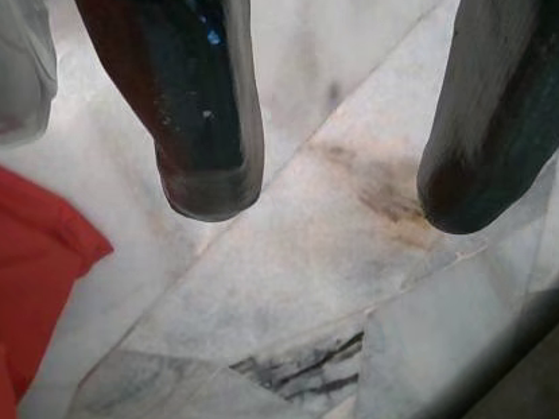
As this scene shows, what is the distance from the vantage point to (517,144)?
6.8cm

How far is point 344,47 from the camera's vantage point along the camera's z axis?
61.0 centimetres

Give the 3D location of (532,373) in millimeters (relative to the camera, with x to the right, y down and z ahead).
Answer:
(372, 242, 763)

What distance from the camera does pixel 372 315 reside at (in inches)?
30.77

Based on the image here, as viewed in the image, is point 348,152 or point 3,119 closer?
point 3,119

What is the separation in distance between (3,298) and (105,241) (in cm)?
15.7

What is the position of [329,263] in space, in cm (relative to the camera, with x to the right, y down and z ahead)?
(6.8, 7.4, 72.4)

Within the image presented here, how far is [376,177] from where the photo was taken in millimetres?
690

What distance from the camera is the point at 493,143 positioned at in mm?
70

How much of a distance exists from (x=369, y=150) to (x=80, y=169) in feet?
1.129

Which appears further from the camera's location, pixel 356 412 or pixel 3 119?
pixel 356 412

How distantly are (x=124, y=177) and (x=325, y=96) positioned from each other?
0.250 m

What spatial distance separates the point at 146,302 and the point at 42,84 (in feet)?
1.513

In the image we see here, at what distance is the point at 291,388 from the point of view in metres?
0.797

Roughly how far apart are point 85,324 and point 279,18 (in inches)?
17.15

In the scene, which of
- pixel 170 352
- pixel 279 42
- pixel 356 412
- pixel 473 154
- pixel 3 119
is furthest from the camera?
pixel 356 412

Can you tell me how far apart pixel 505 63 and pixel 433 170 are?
37 millimetres

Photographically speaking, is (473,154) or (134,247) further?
(134,247)

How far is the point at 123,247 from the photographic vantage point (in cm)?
63.9

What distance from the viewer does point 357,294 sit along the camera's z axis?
759mm

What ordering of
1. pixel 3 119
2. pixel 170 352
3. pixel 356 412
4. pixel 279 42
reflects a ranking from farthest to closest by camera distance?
pixel 356 412, pixel 170 352, pixel 279 42, pixel 3 119

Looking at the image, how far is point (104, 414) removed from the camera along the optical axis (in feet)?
2.409

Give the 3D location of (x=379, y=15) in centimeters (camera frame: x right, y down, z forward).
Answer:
(11.4, -22.1, 60.4)
